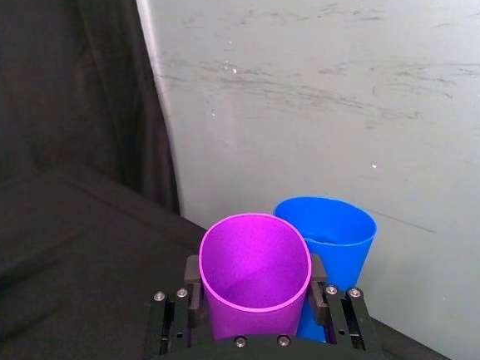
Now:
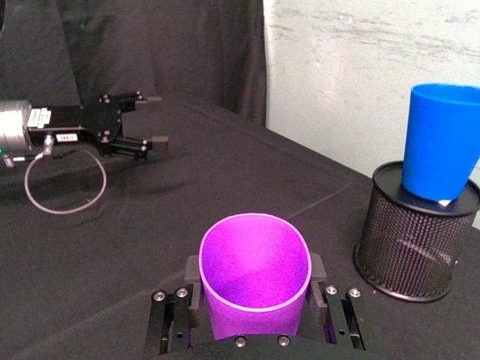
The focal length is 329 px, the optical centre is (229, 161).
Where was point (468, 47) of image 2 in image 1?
[345, 98]
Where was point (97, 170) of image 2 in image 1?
out of view
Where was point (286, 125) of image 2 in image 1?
[195, 175]
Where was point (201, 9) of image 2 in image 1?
[76, 70]
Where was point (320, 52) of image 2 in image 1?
[214, 103]
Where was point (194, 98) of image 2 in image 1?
[80, 170]
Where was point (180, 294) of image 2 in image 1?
on the gripper
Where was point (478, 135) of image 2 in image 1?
hidden
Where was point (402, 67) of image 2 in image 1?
[291, 117]
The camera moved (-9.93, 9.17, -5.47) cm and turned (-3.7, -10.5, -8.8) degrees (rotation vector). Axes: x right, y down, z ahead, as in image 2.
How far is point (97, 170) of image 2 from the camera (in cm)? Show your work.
Same point in image 1: out of view, so can't triangulate
Estimated depth ≈ 50.1 cm
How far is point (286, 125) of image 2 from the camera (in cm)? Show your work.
Same point in image 1: (195, 175)
Lens distortion: small
With the camera's turn undone = (195, 175) rotated by (3.7, 10.5, 8.8) degrees = (255, 153)
Parallax in x = 255 − 286 = -31 px
Pixels from centre = 255 − 229 = 26 px
Depth = (focal length × move right − pixels from centre × move ahead) ÷ parallax = (329 × (-9.93) − 26 × (-5.47)) ÷ (-31) = (-3266.97 − (-142.22)) ÷ (-31) = -3124.75 ÷ (-31) = 100.8 cm
